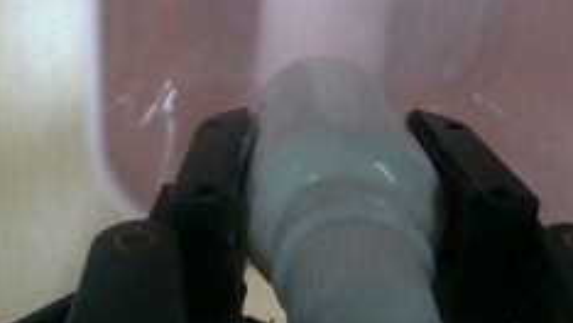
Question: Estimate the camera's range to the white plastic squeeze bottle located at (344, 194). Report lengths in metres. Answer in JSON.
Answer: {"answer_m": 0.074}

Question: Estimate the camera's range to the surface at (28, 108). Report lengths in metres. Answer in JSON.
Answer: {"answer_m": 0.253}

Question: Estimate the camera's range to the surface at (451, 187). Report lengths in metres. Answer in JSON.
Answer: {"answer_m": 0.083}

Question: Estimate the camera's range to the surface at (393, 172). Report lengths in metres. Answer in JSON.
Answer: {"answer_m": 0.079}

